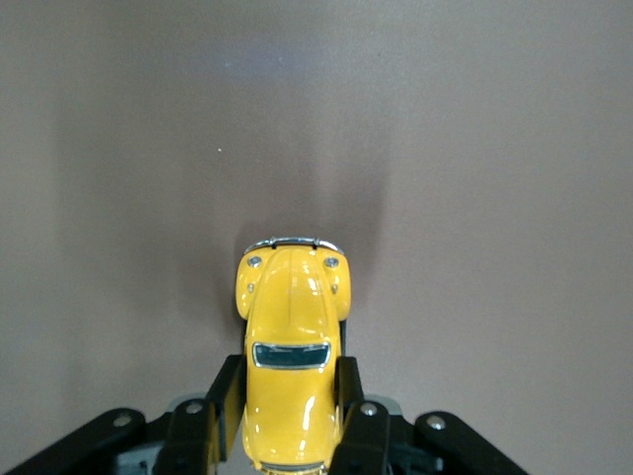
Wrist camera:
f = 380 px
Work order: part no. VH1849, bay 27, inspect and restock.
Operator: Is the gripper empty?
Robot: No, it isn't.
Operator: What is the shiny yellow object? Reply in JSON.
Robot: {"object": "toy car"}
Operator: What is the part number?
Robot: VH1849
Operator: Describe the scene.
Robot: A black gripper holds a yellow toy car between its two fingers at the bottom of the view. Behind it is a plain grey surface with soft shadows and nothing else on it.
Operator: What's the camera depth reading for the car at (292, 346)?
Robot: 14.3 centimetres
